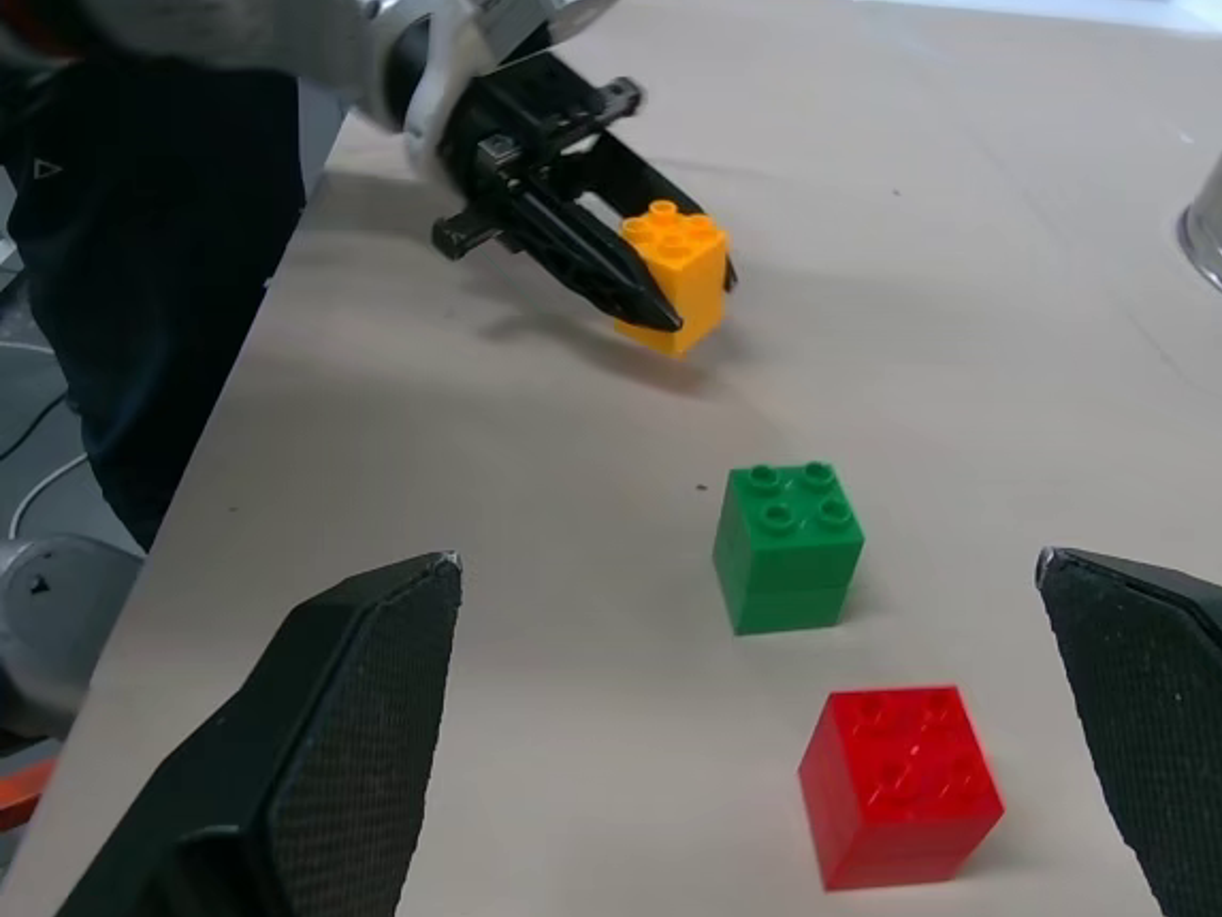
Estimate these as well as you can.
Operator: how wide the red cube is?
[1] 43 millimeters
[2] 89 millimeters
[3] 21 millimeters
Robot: 1
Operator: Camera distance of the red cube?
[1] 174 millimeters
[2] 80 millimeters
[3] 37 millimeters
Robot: 1
